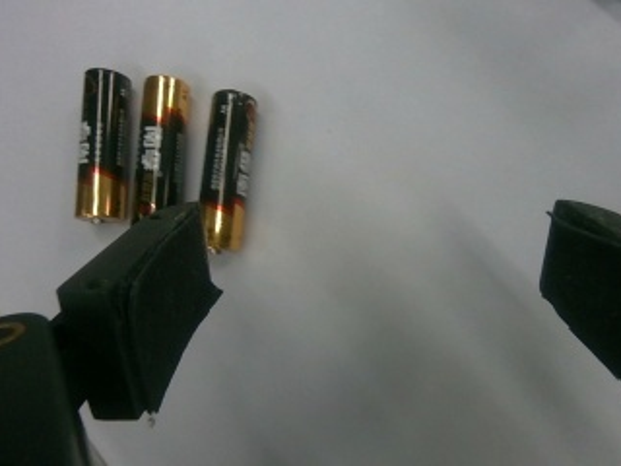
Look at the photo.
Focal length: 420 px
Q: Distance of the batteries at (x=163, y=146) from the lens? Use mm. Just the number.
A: 135
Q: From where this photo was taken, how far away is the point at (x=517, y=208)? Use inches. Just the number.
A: 4.8
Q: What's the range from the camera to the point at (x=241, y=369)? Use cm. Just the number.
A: 13.5
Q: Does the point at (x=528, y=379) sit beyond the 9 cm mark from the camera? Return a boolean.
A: True
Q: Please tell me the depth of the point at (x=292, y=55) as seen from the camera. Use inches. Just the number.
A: 5.6
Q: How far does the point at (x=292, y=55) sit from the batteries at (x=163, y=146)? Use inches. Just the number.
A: 2.0
